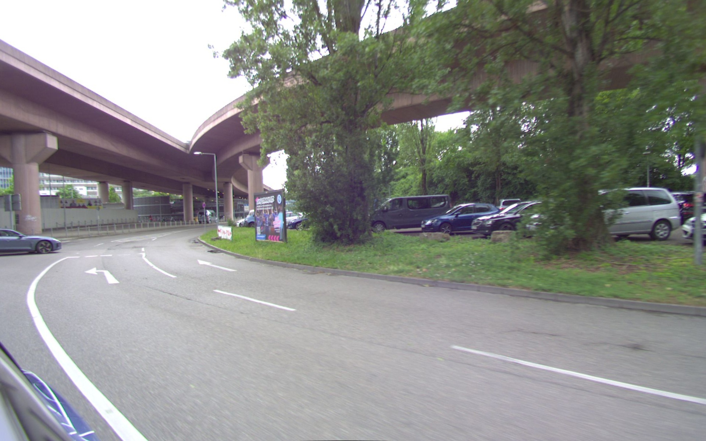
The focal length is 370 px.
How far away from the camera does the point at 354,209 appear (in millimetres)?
15397

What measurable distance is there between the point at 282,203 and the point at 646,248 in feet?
47.1

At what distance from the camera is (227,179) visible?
79763 millimetres

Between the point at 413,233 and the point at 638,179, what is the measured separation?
400 inches

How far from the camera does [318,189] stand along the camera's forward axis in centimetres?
1477

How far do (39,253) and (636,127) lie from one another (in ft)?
83.2

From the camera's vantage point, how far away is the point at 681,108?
6938mm

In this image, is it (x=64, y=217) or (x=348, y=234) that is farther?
(x=64, y=217)

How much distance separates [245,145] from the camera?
154 feet

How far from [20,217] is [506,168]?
47421 millimetres

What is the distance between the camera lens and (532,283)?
24.3 ft

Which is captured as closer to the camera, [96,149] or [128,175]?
[96,149]

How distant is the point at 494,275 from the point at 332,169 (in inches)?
312

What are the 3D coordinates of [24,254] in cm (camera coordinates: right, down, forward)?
(-1579, 168, 1794)

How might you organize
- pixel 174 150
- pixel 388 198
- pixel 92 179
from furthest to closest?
pixel 92 179 > pixel 174 150 > pixel 388 198

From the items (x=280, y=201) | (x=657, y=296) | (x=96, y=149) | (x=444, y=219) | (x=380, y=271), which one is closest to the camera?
(x=657, y=296)

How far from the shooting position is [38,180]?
1462 inches

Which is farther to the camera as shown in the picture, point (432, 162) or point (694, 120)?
point (432, 162)

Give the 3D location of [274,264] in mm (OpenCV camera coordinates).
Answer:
(-2576, 1548, 12887)

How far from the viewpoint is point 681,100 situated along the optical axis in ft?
21.1

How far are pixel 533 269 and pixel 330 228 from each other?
848 cm

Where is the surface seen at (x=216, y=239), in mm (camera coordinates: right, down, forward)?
(-9167, 1383, 25701)

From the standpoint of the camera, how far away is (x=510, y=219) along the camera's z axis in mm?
14350
